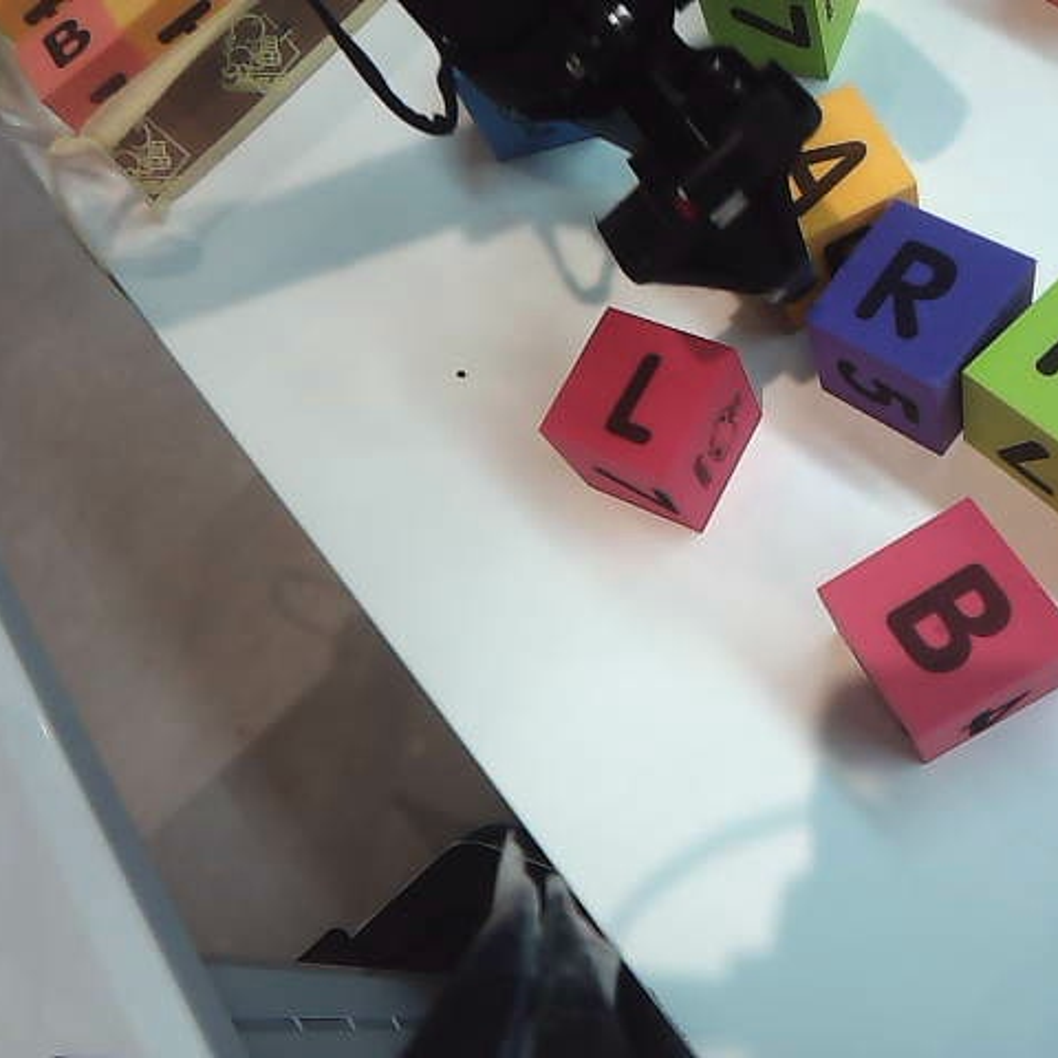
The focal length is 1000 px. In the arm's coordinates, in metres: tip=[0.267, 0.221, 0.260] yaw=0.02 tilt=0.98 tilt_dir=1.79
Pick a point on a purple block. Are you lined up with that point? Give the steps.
Purple block: at (924, 292)
Going straight down, the gripper lands at: (828, 943)
Error right in the image: about 0.048 m
Error up in the image: about 0.185 m
Image right, in the arm's axes = (cos(yaw), sin(yaw)) = (cos(0.02), sin(0.02)) = (1.000, 0.020)
Image up, in the arm's axes = (-sin(yaw), cos(yaw)) = (-0.020, 1.000)
Move = error right * image right + error up * image up = 0.048 * (1.000, 0.020) + 0.185 * (-0.020, 1.000) = (0.044, 0.186) m
New position = tip + move = (0.267, 0.221) + (0.044, 0.186) = (0.311, 0.407) m
Distance to move = sqrt(0.044^2 + 0.186^2) = 0.191 m
Lined up (within 0.02 m)? 0.191 >= 0.02, so no
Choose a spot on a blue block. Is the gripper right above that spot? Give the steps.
Blue block: at (514, 137)
Going straight down, the gripper lands at: (828, 943)
Error right in the image: about -0.113 m
Error up in the image: about 0.319 m
Image right, in the arm's axes = (cos(yaw), sin(yaw)) = (cos(0.02), sin(0.02)) = (1.000, 0.020)
Image up, in the arm's axes = (-sin(yaw), cos(yaw)) = (-0.020, 1.000)
Move = error right * image right + error up * image up = -0.113 * (1.000, 0.020) + 0.319 * (-0.020, 1.000) = (-0.119, 0.317) m
New position = tip + move = (0.267, 0.221) + (-0.119, 0.317) = (0.148, 0.538) m
Distance to move = sqrt((-0.119)^2 + 0.317^2) = 0.339 m
Lined up (within 0.02 m)? 0.339 >= 0.02, so no
